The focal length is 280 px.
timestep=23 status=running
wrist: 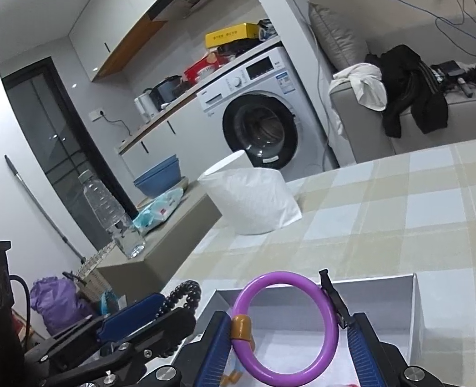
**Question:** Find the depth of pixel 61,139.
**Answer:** 2.01 meters

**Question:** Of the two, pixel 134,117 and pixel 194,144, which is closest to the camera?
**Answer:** pixel 194,144

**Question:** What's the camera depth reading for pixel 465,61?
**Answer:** 0.99 meters

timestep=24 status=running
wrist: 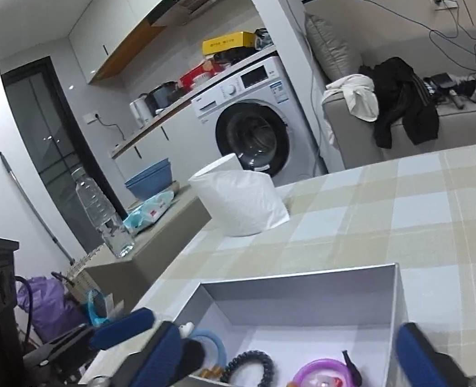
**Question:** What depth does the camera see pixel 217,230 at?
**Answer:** 0.54 meters

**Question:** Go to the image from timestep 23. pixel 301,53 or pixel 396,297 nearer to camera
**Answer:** pixel 396,297

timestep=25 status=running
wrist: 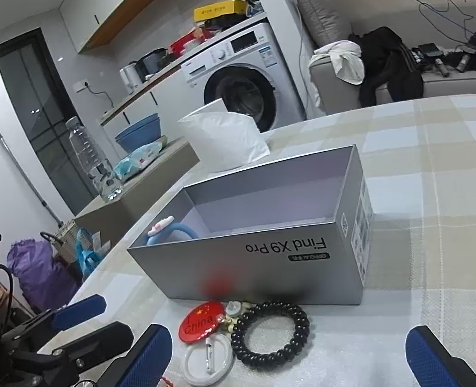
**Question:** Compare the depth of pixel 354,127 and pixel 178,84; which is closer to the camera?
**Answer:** pixel 354,127

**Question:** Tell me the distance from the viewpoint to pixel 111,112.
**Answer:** 2.18 meters

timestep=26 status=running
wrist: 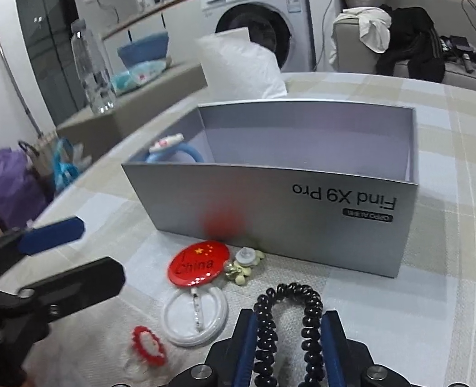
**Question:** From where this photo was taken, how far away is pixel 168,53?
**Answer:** 1.75 meters

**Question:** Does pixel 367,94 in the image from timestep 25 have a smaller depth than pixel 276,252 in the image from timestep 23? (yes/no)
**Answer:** no

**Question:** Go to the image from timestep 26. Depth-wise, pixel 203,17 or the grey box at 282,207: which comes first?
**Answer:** the grey box at 282,207

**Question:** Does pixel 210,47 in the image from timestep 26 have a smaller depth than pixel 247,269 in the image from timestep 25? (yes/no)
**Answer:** no

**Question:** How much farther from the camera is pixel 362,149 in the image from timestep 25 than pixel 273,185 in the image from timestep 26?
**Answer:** 0.20 meters

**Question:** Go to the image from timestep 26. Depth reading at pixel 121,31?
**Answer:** 1.82 meters

